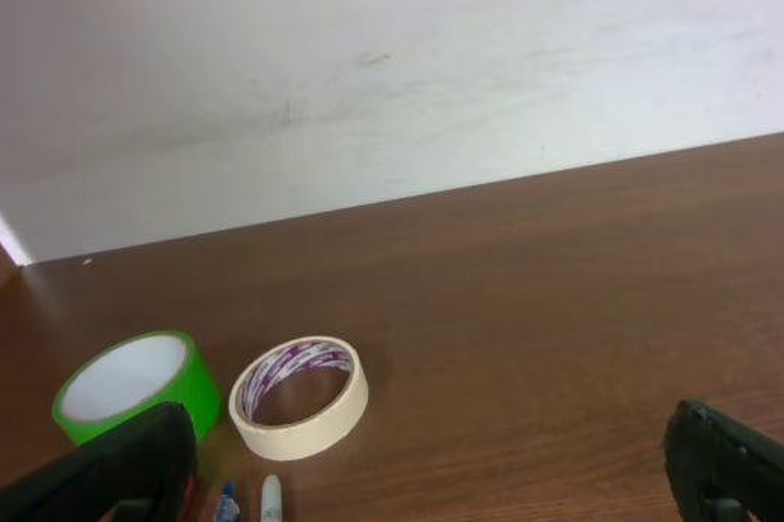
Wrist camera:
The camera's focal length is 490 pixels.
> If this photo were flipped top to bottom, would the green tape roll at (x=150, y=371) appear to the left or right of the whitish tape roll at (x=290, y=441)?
left
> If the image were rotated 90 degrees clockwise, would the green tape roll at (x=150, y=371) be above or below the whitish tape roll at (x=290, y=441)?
above
